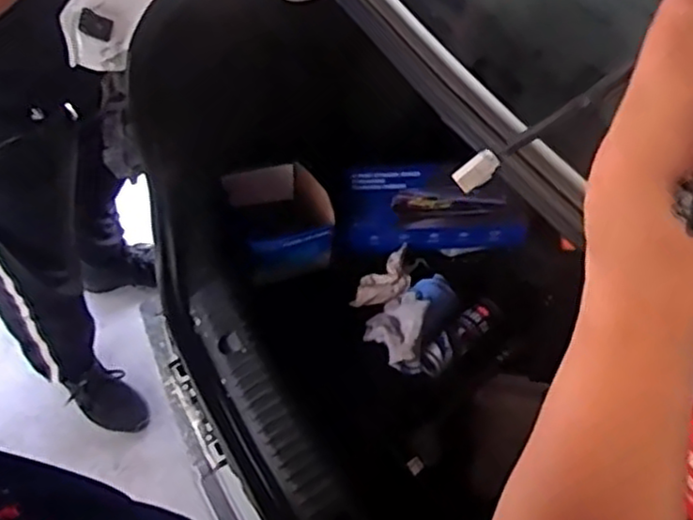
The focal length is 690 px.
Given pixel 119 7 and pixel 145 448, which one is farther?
pixel 145 448

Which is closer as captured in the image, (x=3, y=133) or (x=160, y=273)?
(x=3, y=133)

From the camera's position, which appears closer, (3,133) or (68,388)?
(3,133)

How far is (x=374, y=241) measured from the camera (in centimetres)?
123.1

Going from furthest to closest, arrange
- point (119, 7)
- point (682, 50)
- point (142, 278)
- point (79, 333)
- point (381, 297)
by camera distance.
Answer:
point (142, 278), point (79, 333), point (381, 297), point (119, 7), point (682, 50)

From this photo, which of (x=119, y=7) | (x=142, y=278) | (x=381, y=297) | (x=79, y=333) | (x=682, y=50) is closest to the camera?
(x=682, y=50)

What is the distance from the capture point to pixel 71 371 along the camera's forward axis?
1640 millimetres

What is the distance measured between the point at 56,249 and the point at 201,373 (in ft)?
1.39

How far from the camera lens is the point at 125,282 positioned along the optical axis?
75.66 inches

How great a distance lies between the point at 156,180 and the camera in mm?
1009

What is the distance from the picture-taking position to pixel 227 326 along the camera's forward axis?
1021 mm

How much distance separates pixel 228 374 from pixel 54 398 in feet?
3.06

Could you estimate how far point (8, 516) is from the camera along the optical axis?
0.32m

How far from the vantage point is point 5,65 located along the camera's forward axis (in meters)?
0.86

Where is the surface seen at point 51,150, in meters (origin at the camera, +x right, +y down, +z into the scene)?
(-0.424, -0.157, 0.996)

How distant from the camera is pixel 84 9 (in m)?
0.86

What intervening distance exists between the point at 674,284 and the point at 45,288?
128.3cm

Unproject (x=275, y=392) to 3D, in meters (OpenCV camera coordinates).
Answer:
(-0.098, 0.184, 0.959)

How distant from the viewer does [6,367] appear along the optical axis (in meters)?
1.76

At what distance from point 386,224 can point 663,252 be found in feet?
3.26

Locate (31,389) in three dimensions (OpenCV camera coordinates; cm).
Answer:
(-78.2, 32.1, 172.4)

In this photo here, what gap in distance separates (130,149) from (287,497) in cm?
55.3

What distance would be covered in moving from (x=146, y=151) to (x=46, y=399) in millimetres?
991
